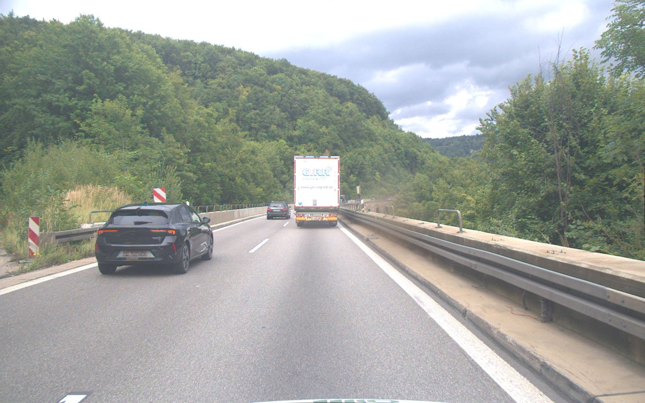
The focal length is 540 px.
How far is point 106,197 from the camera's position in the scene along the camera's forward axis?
23589 mm

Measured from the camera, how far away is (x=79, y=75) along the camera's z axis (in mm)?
51491

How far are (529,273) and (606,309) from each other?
5.29ft

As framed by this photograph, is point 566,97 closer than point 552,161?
Yes

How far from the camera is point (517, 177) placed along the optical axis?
66.7 ft

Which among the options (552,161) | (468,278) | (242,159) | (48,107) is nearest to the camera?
(468,278)

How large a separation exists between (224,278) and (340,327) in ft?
15.9

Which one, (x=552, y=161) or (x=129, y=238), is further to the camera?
(x=552, y=161)

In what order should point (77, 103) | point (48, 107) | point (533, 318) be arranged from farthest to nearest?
point (48, 107) → point (77, 103) → point (533, 318)

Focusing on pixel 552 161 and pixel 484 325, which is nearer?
pixel 484 325

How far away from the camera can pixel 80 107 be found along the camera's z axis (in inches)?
1976

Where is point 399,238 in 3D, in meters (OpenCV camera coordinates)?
(2.14, 1.13, 16.06)

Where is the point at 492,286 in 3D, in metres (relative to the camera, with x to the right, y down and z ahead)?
(2.51, 1.29, 8.26)

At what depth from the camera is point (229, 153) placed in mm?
76546

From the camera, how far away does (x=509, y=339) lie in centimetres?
578

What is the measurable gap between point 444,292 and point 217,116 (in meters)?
54.7

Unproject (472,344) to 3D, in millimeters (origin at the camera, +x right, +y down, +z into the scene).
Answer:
(1630, 1569, 6125)

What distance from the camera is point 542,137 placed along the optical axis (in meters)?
18.7

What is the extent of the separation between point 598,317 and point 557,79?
1384cm

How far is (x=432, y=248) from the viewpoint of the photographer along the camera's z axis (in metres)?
11.6

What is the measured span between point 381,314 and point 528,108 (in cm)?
1421

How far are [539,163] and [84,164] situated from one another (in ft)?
74.2

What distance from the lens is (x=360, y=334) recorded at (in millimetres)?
6501
